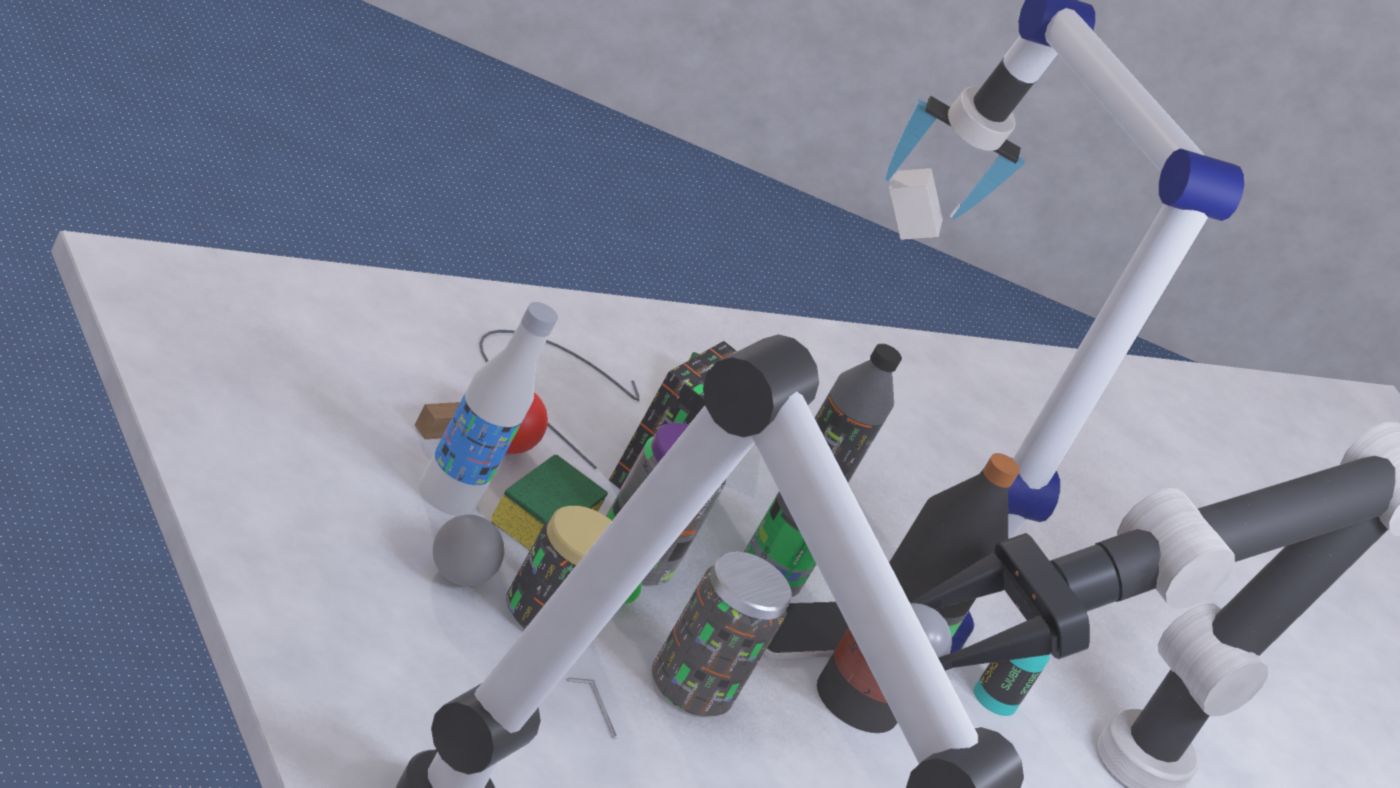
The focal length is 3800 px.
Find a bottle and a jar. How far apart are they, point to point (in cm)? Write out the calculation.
Bottle: pixel (487, 418), depth ≈ 355.6 cm
Jar: pixel (722, 634), depth ≈ 348.4 cm
Difference across the image ≈ 29.5 cm
Depth difference = 355.6 - 348.4 = 7.2 cm
Straight-line distance = √(difference across the image² + depth difference²) = √(29.5² + 7.2²) = 30.4 cm
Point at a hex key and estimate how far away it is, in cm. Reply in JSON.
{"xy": [599, 701], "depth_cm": 349.2}
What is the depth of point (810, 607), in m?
3.75
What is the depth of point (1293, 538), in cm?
353.7
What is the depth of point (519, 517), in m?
3.62
